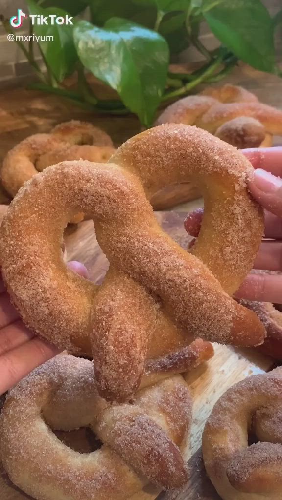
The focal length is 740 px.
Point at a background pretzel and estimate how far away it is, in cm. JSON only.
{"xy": [228, 116], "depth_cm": 67.1}
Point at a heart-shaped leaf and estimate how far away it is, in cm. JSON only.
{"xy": [126, 61], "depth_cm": 63.9}
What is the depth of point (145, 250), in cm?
42.2
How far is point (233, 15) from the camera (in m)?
0.72
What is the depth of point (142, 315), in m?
0.42
